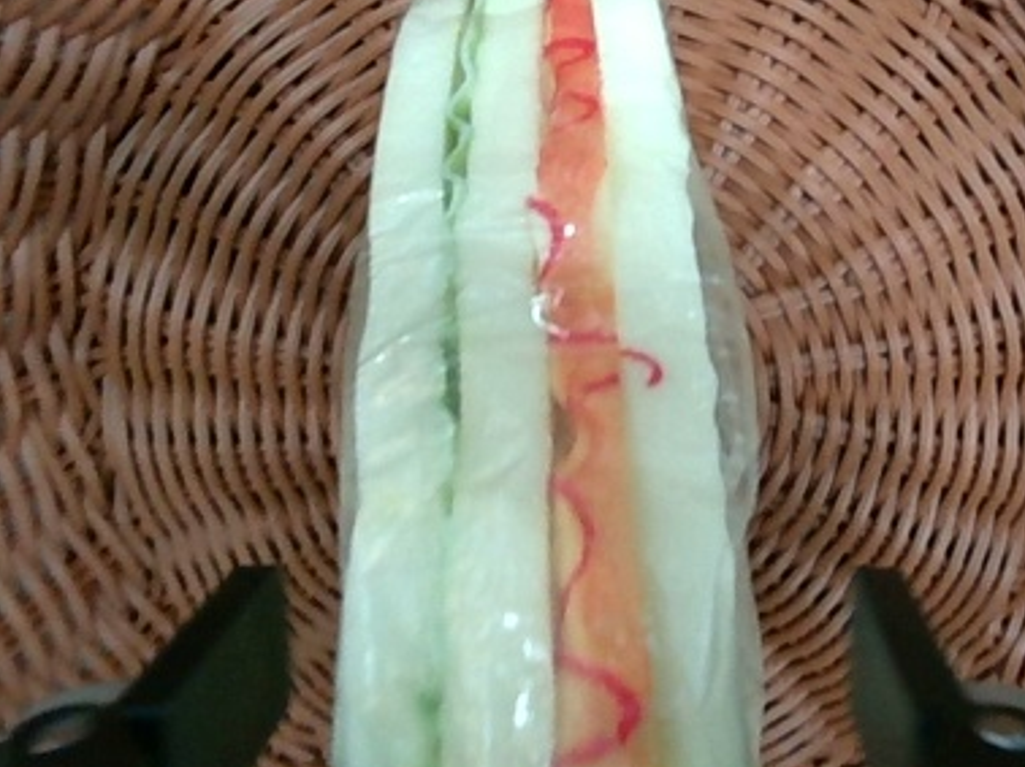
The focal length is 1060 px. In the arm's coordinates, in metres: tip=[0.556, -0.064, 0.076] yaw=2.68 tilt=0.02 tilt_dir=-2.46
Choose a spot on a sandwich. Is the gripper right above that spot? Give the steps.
Sandwich: pixel (554, 462)
Where the gripper would land: (577, 594)
Error right in the image ≈ 0.000 m
Error up in the image ≈ 0.032 m
Image right, in the arm's axes = (cos(yaw), sin(yaw)) = (cos(2.68), sin(2.68)) = (-0.895, 0.445)
Image up, in the arm's axes = (-sin(yaw), cos(yaw)) = (-0.445, -0.895)
Move = error right × image right + error up × image up = 0.000 × (-0.895, 0.445) + 0.032 × (-0.445, -0.895) = (-0.014, -0.029) m
Goal = tip + move = (0.556, -0.064) + (-0.014, -0.029) = (0.542, -0.093) m
Length of the move = √((-0.014)² + (-0.029)²) = 0.032 m
Lined up (within 0.02 m)? 0.032 ≥ 0.02, so no
